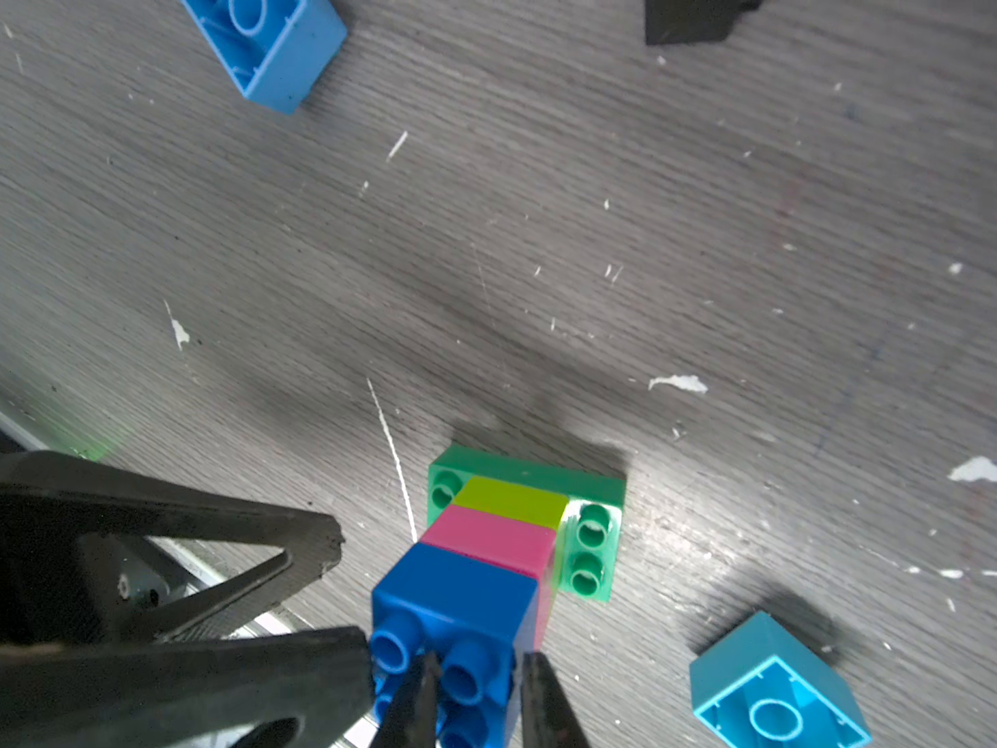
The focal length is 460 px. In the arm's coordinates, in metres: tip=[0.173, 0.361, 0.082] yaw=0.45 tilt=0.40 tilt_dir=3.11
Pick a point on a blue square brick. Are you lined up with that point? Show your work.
Blue square brick: pixel (455, 606)
Going straight down, the gripper lands at: (492, 674)
Gap right in the image: about -0.009 m
Gap up in the image: about 0.013 m
Image right, in the arm's axes = (cos(yaw), sin(yaw)) = (cos(0.45), sin(0.45)) = (0.900, 0.435)
Image up, in the arm's axes = (-sin(yaw), cos(yaw)) = (-0.435, 0.900)
Move = gap right * image right + gap up * image up = -0.009 * (0.900, 0.435) + 0.013 * (-0.435, 0.900) = (-0.014, 0.008) m
New position = tip + move = (0.173, 0.361) + (-0.014, 0.008) = (0.159, 0.369) m
Length of the move = sqrt((-0.014)^2 + 0.008^2) = 0.016 m
Lined up (within 0.02 m)? 0.016 < 0.02, so yes
